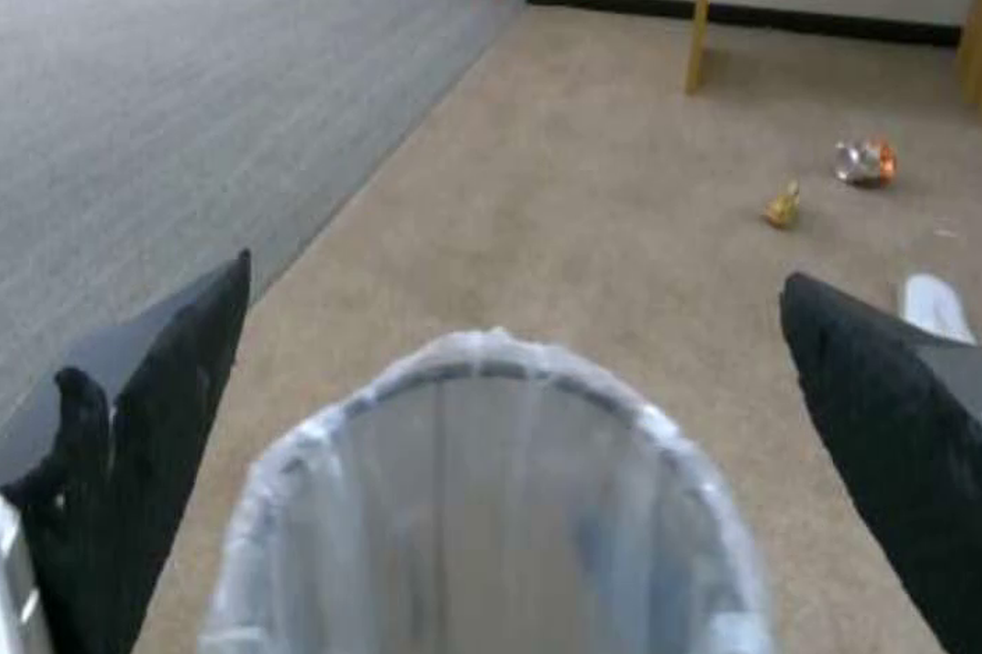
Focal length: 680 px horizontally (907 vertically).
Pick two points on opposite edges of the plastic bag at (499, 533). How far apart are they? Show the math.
Physical size ≈ 23.9 cm
Opposite edges: (226, 538), (746, 530)
Size in pixels = sqrt((746 - 226)^2 + (538 - 530)^2) = 520 px
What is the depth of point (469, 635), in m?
0.46
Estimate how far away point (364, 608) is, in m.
0.41
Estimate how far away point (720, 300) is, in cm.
97.5
